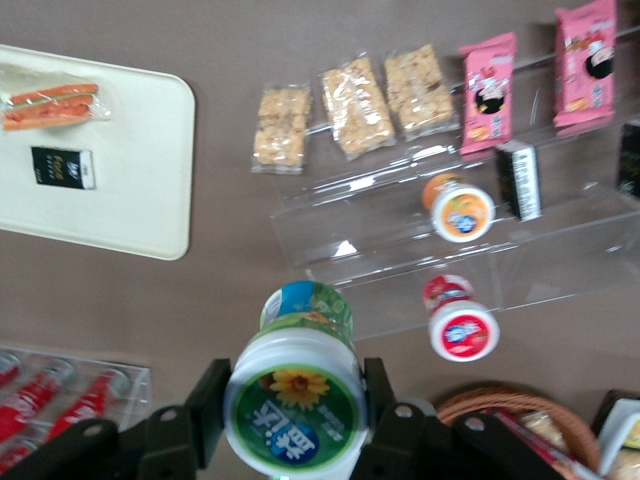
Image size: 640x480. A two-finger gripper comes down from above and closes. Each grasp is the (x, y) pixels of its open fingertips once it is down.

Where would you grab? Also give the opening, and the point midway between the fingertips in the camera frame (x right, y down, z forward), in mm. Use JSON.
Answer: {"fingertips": [[427, 233], [485, 181]], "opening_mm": 76, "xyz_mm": [134, -33, 392]}

